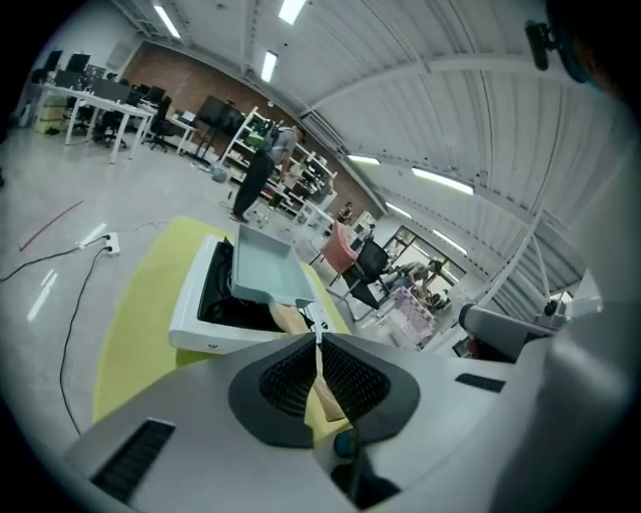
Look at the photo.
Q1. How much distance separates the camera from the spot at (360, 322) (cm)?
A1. Roughly 215 cm.

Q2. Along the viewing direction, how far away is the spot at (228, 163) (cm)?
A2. About 325 cm from the camera.

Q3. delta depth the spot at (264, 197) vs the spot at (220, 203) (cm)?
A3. The spot at (264, 197) is farther by 191 cm.

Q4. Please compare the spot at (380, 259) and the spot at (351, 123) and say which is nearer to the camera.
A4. It looks like the spot at (380, 259) is nearer.

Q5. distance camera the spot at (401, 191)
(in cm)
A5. Its depth is about 421 cm.

